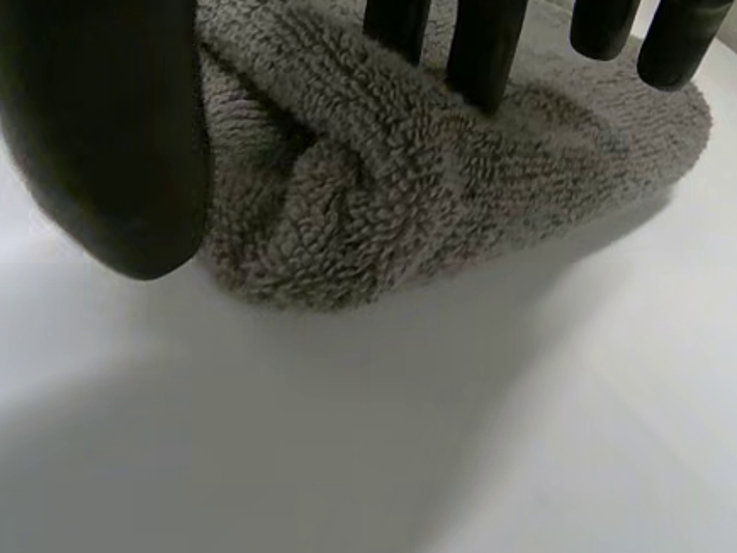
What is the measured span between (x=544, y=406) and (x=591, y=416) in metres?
0.02

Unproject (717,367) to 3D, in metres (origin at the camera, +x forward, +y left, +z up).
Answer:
(0.271, -0.144, -0.038)

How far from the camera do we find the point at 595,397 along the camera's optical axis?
0.24 meters

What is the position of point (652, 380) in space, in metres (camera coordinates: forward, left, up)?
(0.254, -0.109, -0.040)

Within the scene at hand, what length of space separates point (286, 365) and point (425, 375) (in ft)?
0.15

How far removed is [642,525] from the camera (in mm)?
213

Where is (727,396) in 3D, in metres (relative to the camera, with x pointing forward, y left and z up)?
(0.262, -0.143, -0.048)

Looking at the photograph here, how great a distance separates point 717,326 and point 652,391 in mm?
63

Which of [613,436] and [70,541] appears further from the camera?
[613,436]

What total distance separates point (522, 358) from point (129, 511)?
0.445 ft

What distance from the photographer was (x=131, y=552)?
16.4 centimetres

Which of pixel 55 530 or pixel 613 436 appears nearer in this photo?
pixel 55 530

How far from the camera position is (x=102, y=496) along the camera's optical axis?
0.17m

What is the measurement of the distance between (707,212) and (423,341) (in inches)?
7.95

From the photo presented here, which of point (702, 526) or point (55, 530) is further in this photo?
point (702, 526)

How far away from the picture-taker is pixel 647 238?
1.010 feet

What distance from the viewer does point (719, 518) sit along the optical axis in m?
0.22

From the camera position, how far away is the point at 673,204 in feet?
1.09

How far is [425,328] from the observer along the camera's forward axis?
0.23 metres

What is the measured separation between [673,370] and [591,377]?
0.137ft

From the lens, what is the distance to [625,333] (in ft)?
0.87
